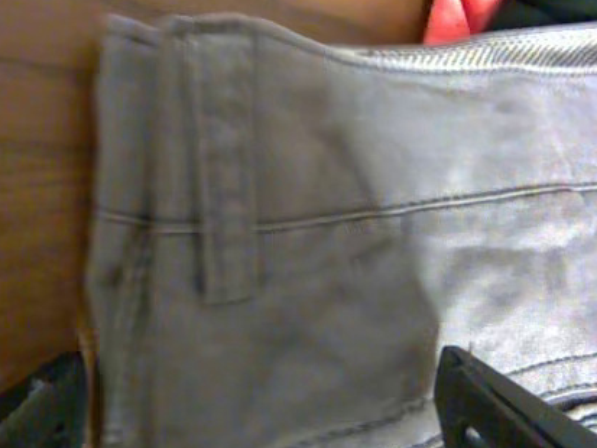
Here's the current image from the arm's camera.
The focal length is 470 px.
Query: Need to know if the spot at column 337, row 91 is further from the camera than the spot at column 44, row 383.
Result: Yes
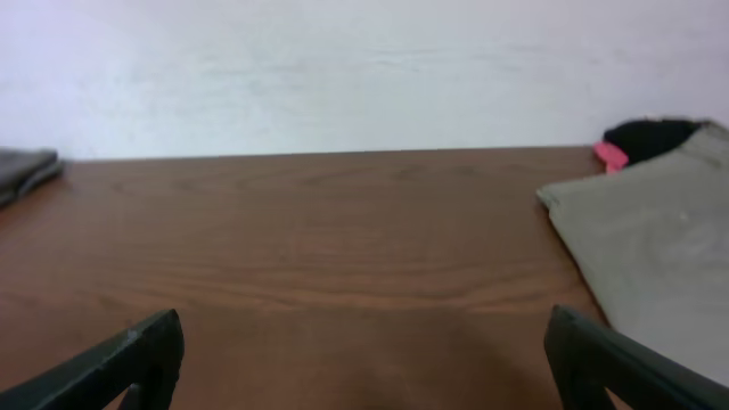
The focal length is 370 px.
Query: Need to know if the spot at column 650, row 237 is further from the camera than the spot at column 320, row 228.
Result: No
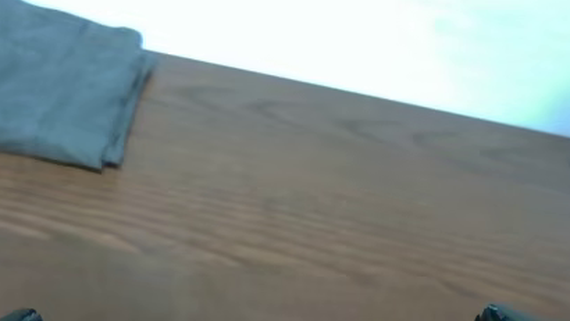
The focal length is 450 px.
Query: Need to know if the spot at column 399, row 213 is further from the camera than the spot at column 440, row 110.
Result: No
